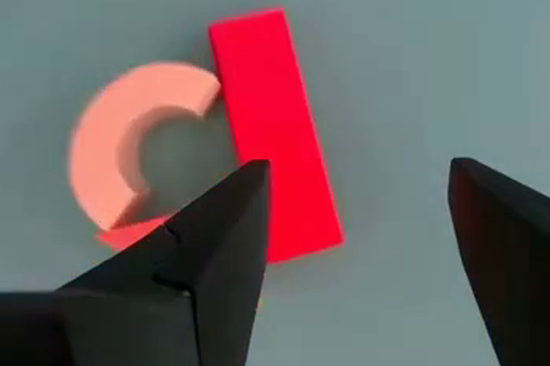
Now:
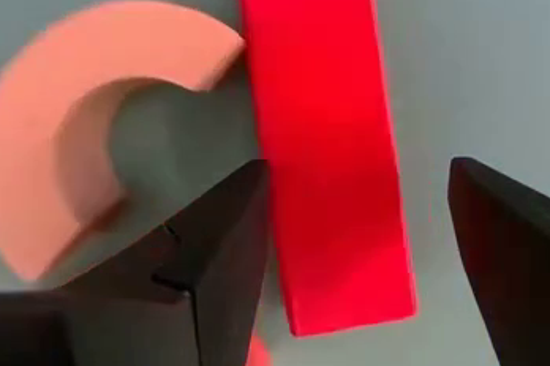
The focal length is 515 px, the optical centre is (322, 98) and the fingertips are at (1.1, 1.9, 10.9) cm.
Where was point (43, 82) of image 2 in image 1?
[112, 115]
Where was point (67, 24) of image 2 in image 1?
[123, 78]
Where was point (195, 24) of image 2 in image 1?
[193, 74]
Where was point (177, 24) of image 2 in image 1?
[183, 75]
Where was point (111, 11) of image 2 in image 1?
[146, 69]
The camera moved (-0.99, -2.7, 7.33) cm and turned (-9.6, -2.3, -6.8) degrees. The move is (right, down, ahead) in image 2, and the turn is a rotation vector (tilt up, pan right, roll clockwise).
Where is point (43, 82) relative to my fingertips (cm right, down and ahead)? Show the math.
In image 1: (112, 115)
Lens distortion: small
Without the rotation = (112, 115) rotated by (9.6, 2.3, 6.8) degrees = (138, 5)
Parallax in x = 138 - 43 = 95 px
Pixels from centre = 138 - 322 = -184 px
Depth = (focal length × move right - pixels from centre × move ahead) / parallax = (515 × (-0.99) - (-184) × 7.33) / 95 = (-509.85 - (-1348.72)) / 95 = 838.87 / 95 = 8.8 cm
Right of the camera = (x - centre x) × depth / focal length = (43 - 322) × 8.8 / 515 = -4.8 cm
Down from the camera = (y - centre y) × depth / focal length = (82 - 98) × 8.8 / 515 = -0.3 cm
From the fingertips = (right, down, depth) - fingertips = (-4.8, -0.3, 8.8) - (1.1, 1.9, 10.9) = (-5.9, -2.2, -2.1) cm
Between the fingers? no
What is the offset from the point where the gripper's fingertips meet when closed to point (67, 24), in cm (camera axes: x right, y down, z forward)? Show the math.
In image 1: (123, 78)
Lens distortion: small
Without the rotation = (123, 78) rotated by (9.6, 2.3, 6.8) degrees = (151, -31)
Parallax in x = 151 - 67 = 84 px
Pixels from centre = 151 - 322 = -171 px
Depth = (focal length × move right - pixels from centre × move ahead) / parallax = (515 × (-0.99) - (-171) × 7.33) / 84 = (-509.85 - (-1253.43)) / 84 = 743.58 / 84 = 8.9 cm
Right of the camera = (x - centre x) × depth / focal length = (67 - 322) × 8.9 / 515 = -4.4 cm
Down from the camera = (y - centre y) × depth / focal length = (24 - 98) × 8.9 / 515 = -1.3 cm
From the fingertips = (right, down, depth) - fingertips = (-4.4, -1.3, 8.9) - (1.1, 1.9, 10.9) = (-5.5, -3.2, -2.0) cm
Between the fingers? no
